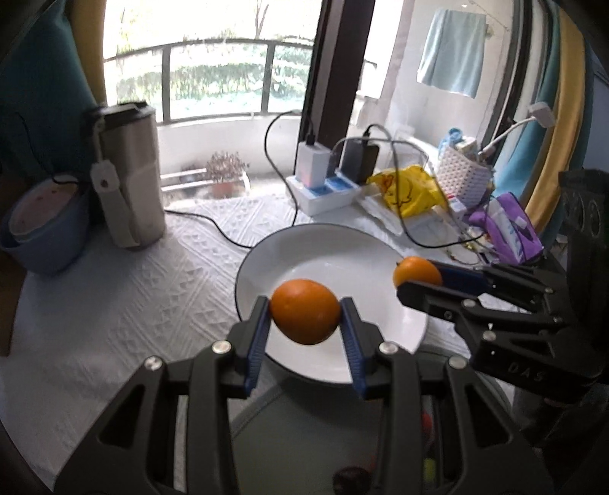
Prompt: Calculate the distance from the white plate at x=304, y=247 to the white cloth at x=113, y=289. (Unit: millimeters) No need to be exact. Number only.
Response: 218

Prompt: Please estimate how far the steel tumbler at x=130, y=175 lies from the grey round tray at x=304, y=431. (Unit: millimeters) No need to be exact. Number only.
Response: 265

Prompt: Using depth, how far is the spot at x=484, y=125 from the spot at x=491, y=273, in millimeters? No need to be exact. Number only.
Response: 1501

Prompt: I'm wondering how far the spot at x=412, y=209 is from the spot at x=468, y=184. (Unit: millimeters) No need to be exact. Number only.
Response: 170

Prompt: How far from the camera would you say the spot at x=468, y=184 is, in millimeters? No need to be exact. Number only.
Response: 340

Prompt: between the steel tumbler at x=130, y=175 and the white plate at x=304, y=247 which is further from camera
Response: white plate

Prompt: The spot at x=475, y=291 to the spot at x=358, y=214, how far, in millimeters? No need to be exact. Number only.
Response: 228

